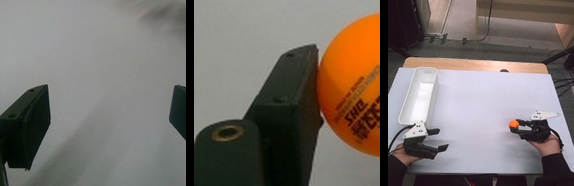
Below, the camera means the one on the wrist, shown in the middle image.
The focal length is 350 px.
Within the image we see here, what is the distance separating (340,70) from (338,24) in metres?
0.121

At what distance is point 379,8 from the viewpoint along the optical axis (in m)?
0.200

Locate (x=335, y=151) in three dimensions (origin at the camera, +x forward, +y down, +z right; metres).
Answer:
(0.164, 0.027, 0.023)

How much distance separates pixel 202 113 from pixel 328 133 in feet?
0.245

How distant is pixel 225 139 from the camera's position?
2.92 inches

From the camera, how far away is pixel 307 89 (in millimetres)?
89

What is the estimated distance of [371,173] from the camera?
152 millimetres

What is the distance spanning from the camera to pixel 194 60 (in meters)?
0.233

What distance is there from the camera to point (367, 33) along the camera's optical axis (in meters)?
0.089

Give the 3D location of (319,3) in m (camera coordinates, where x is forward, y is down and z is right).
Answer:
(0.220, -0.056, 0.021)

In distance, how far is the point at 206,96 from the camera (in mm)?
213

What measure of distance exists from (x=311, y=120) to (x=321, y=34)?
0.123m

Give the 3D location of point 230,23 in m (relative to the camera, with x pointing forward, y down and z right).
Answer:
(0.240, -0.045, -0.035)

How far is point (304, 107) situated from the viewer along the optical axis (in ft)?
0.274

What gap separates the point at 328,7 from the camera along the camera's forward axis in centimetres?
21.5
